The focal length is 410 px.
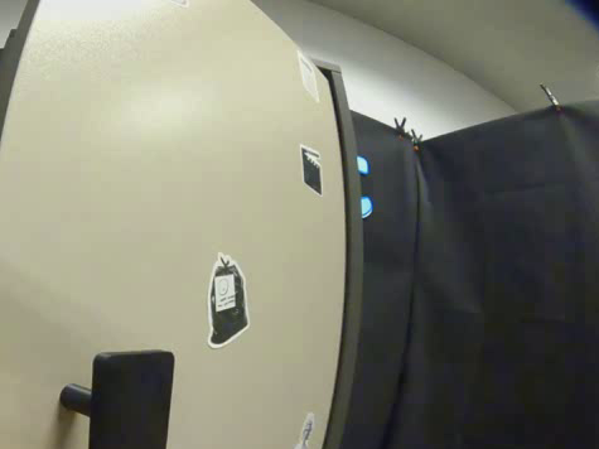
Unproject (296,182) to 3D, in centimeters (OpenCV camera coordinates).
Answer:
(0.0, -3.8, 33.0)

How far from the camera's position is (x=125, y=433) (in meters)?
0.097

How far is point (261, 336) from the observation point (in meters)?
0.256

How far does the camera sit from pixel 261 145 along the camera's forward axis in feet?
0.946

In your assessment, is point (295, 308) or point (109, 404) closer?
point (109, 404)

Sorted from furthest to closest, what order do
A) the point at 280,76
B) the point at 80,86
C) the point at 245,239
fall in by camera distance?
the point at 280,76
the point at 245,239
the point at 80,86

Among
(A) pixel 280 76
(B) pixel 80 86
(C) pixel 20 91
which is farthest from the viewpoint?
(A) pixel 280 76

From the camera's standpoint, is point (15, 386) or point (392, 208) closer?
point (15, 386)

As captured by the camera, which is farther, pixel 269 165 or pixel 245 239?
pixel 269 165

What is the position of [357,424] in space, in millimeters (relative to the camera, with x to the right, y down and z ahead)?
(215, 617, 1045)

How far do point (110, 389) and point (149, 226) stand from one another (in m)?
0.099

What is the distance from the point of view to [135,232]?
17.0cm

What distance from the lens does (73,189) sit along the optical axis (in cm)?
14.3

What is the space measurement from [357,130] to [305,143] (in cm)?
94.9

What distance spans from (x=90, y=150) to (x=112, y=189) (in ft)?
0.073

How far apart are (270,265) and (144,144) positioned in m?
0.130

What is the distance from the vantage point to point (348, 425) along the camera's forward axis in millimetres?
1027

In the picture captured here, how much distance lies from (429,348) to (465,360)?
13.3 centimetres

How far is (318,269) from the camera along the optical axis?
13.67 inches

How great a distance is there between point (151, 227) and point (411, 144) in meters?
1.339

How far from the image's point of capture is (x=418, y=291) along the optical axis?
1.229 meters

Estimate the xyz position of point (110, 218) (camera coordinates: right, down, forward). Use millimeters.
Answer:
(-79, -5, 158)

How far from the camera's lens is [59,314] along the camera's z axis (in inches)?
4.99
